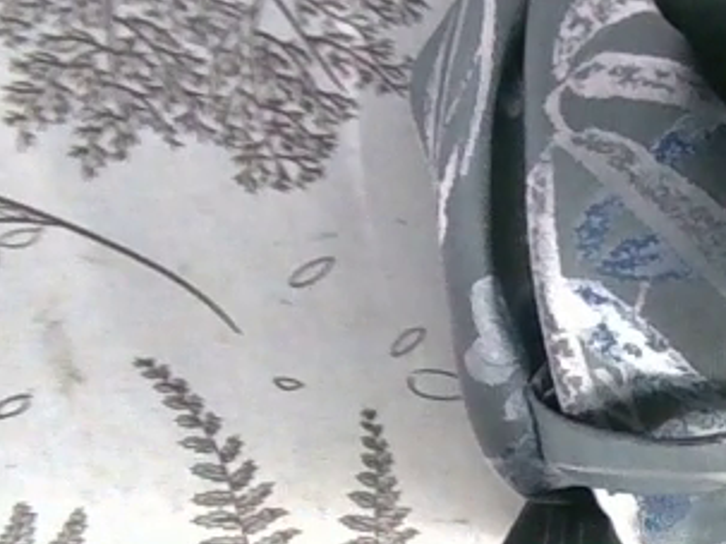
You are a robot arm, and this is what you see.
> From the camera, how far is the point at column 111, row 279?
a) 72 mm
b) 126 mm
b
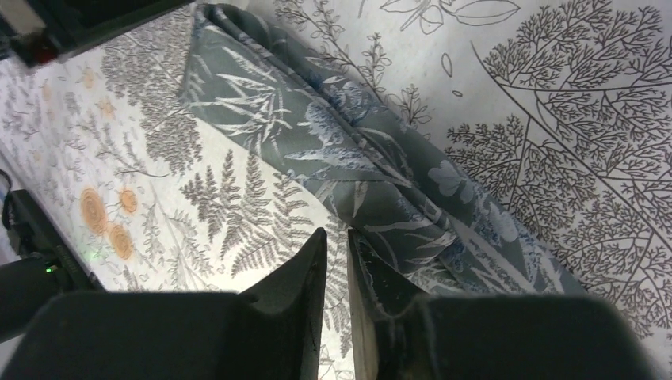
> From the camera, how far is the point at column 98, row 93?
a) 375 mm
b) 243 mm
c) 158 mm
b
